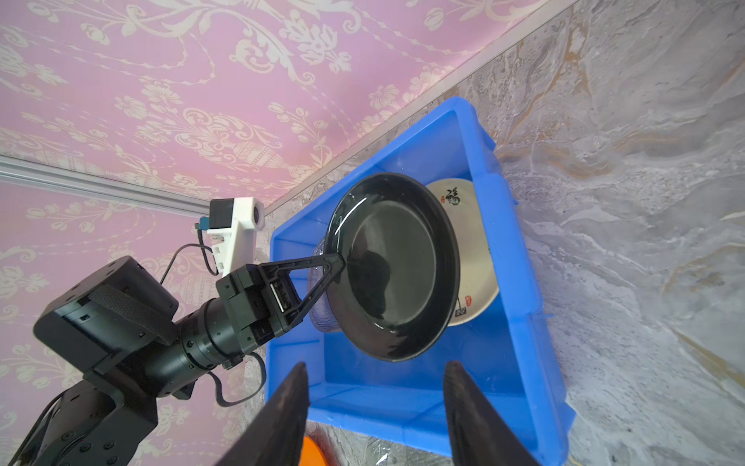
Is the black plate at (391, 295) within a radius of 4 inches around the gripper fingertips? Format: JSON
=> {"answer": false}
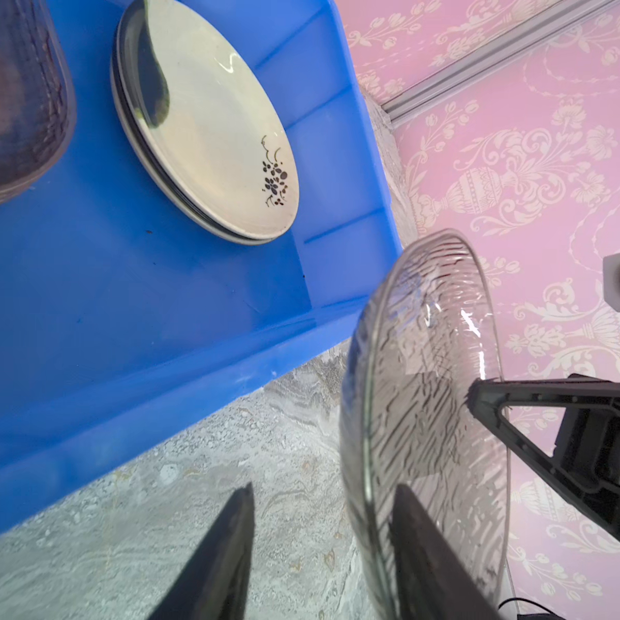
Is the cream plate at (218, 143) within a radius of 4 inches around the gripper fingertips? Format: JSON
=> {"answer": false}
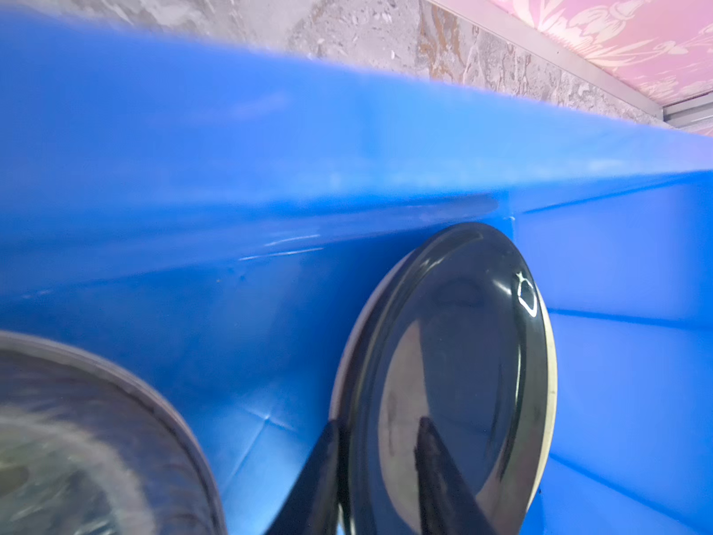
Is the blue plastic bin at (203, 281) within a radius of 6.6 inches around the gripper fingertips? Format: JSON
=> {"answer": true}
